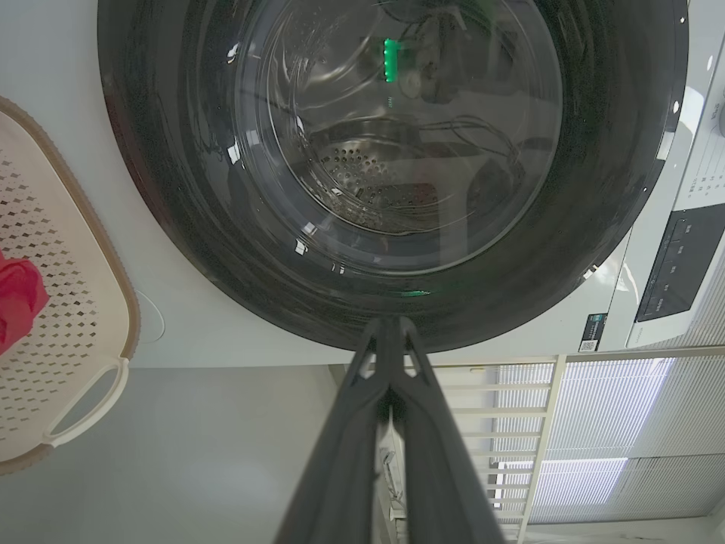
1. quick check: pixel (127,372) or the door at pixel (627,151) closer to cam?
The door at pixel (627,151).
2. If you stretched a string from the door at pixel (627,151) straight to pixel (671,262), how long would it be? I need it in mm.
193 mm.
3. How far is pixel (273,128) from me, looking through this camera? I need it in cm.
39.6 cm.
